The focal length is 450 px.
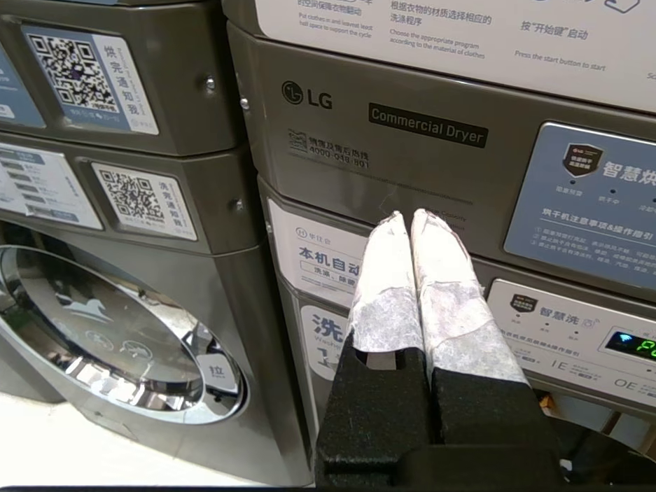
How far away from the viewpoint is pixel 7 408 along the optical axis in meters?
1.35

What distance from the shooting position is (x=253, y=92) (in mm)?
333

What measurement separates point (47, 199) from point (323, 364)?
0.37 meters

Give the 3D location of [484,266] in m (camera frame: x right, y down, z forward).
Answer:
(0.119, 0.016, 0.335)

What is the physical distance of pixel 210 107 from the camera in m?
0.41

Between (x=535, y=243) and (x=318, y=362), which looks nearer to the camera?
(x=535, y=243)

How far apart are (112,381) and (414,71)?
0.92 m

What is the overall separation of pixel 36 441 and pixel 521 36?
4.950 feet

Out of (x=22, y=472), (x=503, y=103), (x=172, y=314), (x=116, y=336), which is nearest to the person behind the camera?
(x=503, y=103)

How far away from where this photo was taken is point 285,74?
300 millimetres

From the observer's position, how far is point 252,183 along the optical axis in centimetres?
48.0

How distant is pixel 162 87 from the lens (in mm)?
387

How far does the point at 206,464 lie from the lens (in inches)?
45.95

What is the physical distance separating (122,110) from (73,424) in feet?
3.91

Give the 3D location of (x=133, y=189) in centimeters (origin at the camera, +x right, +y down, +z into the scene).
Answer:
(-20.0, -5.9, 49.3)

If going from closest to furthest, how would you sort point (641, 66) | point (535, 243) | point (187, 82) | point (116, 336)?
point (641, 66)
point (535, 243)
point (187, 82)
point (116, 336)

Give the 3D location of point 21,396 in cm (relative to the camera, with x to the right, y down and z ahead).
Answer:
(-85.1, 42.1, 135.4)

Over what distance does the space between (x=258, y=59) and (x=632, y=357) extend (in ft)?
1.16

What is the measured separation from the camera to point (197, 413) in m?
0.90

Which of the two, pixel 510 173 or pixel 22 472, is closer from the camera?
pixel 510 173

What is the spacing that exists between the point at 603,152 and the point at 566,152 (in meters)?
0.02

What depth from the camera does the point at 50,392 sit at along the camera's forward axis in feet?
4.27

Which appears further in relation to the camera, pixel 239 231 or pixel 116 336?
pixel 116 336
